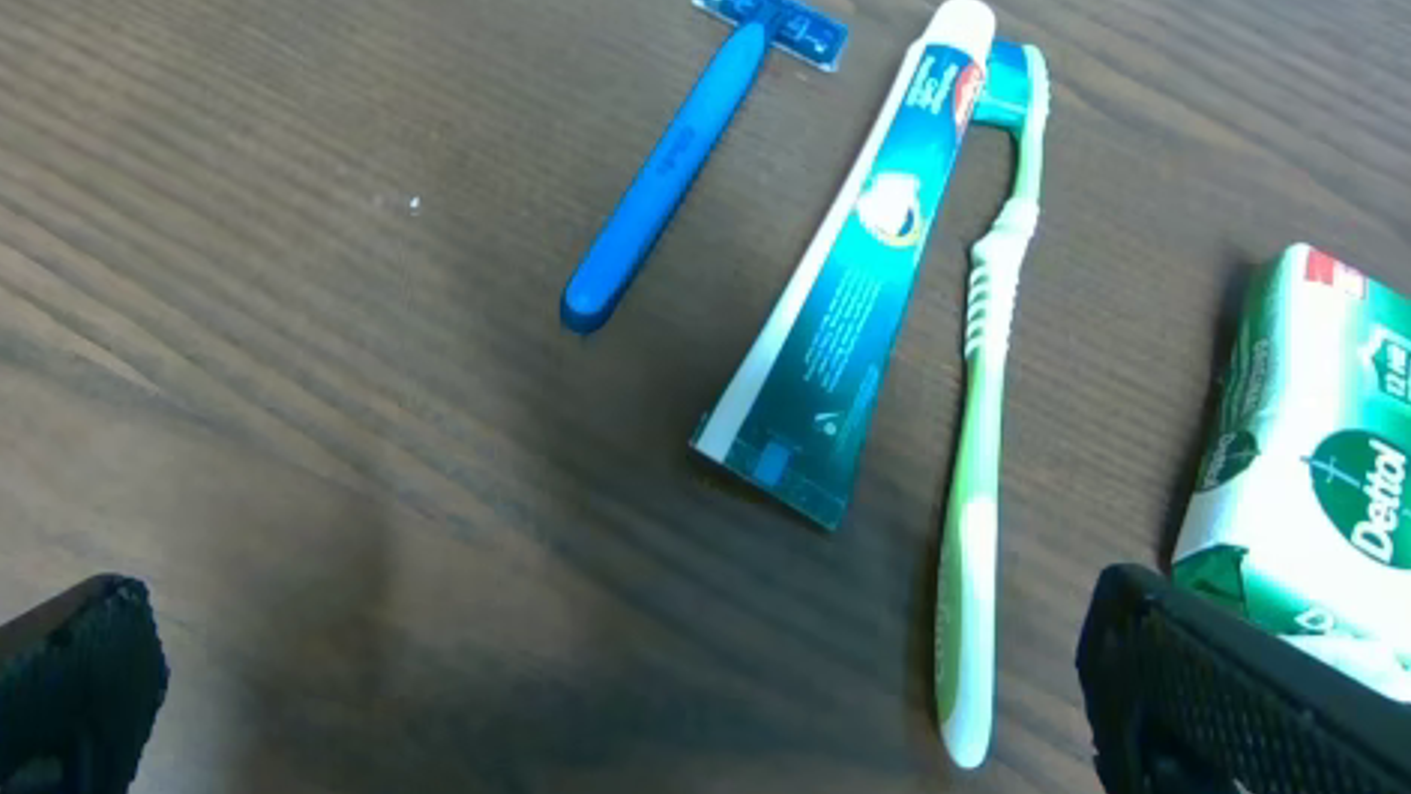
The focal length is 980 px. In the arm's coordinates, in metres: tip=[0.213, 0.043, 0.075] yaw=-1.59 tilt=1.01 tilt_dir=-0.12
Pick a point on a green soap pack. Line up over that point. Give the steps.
Green soap pack: at (1367, 471)
Where the gripper would land: (504, 729)
Offset right in the image ≈ 0.163 m
Offset up in the image ≈ 0.046 m
Image right, in the arm's axes = (cos(yaw), sin(yaw)) = (cos(-1.59), sin(-1.59)) = (-0.019, -1.000)
Image up, in the arm's axes = (-sin(yaw), cos(yaw)) = (1.000, -0.019)
Move = offset right · image right + offset up · image up = 0.163 · (-0.019, -1.000) + 0.046 · (1.000, -0.019) = (0.043, -0.164) m
Goal = tip + move = (0.213, 0.043) + (0.043, -0.164) = (0.256, -0.121) m
Distance to move = √(0.043² + (-0.164)²) = 0.170 m
Lined up to begin with (within 0.02 m)? 0.170 ≥ 0.02, so no
